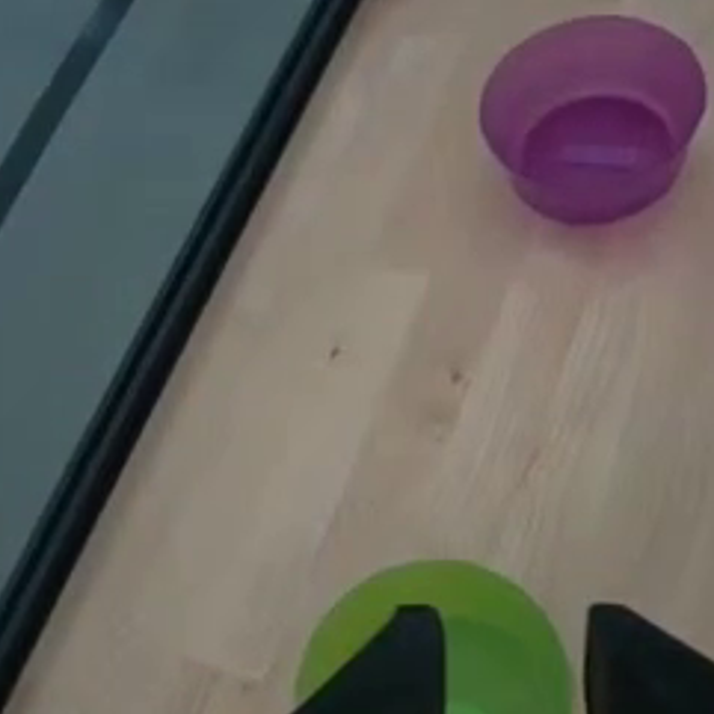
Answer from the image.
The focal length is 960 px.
<question>How wide does the hand have to open to take the purple bowl @ (596, 87)?
Options: 775 mm | 413 mm | 117 mm | 220 mm</question>
<answer>117 mm</answer>
<question>From the camera's point of view, is the lime green bowl @ (511, 679) or the purple bowl @ (596, 87) farther away?
Options: the lime green bowl | the purple bowl</question>
<answer>the purple bowl</answer>
